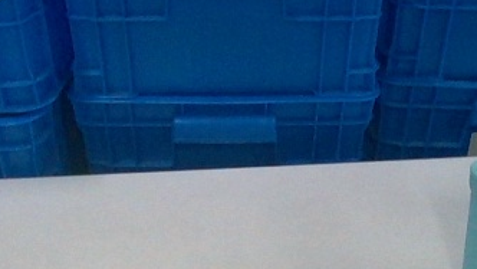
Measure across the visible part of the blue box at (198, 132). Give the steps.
Physical span ≈ 28.8 cm
Endpoints: (84, 134), (364, 131)
Apparent span = √((364 − 84)² + (134 − 131)²) = 280 px
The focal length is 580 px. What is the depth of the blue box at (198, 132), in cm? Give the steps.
Distance from the camera = focal length × physical span ÷ apparent span = 580 × 28.8 ÷ 280 = 59.7 cm
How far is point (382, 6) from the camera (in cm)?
60.6
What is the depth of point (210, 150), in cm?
60.0
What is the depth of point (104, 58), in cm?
55.0
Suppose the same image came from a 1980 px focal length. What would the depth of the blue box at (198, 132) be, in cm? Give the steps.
Distance from the camera = focal length × physical span ÷ apparent span = 1980 × 28.8 ÷ 280 = 203.7 cm
